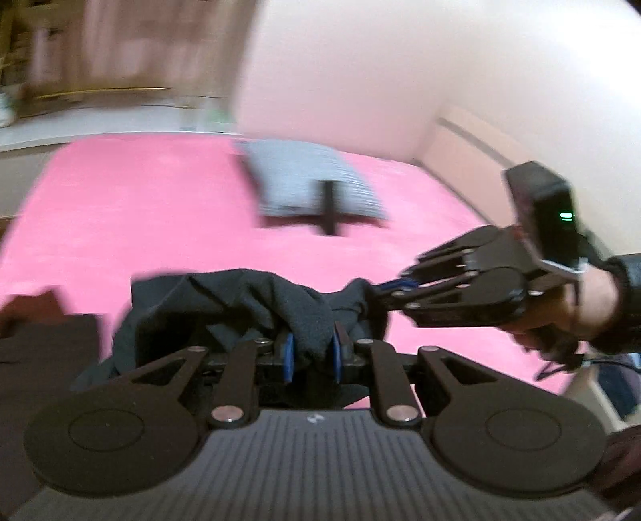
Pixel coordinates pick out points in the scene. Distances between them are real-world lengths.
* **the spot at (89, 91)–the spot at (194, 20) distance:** 16.9 inches
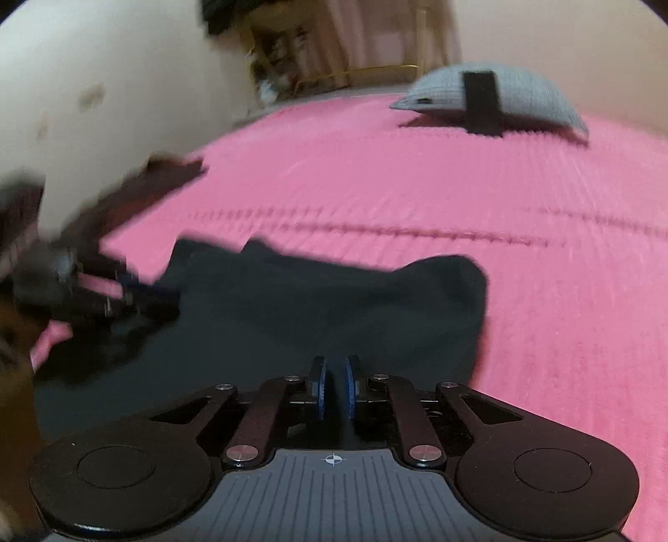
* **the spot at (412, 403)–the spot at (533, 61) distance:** 52.8 inches
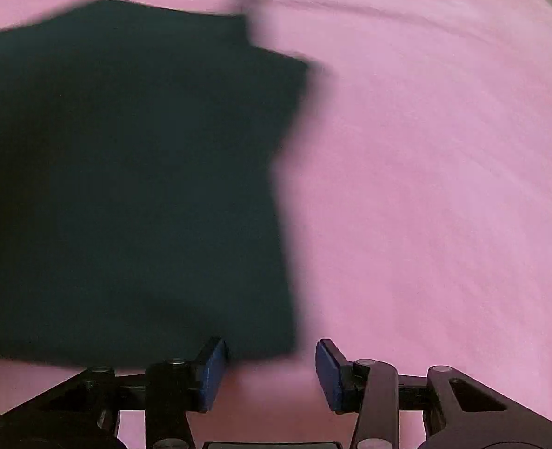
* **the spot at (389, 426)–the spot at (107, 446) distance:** 2.2 inches
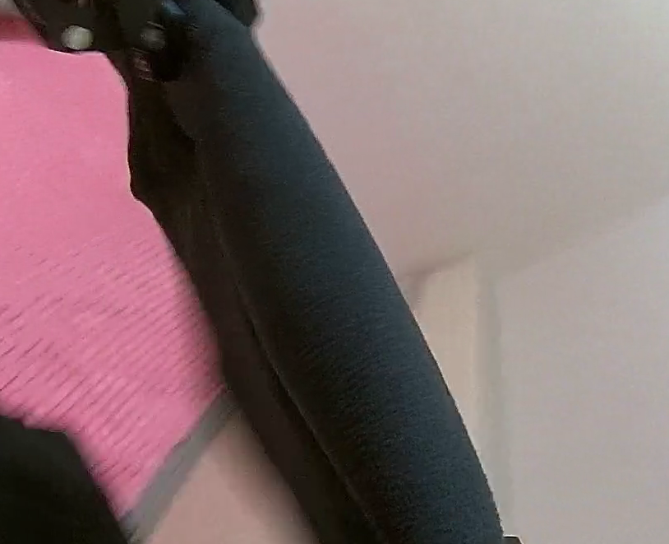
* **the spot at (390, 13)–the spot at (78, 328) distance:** 36.7 inches
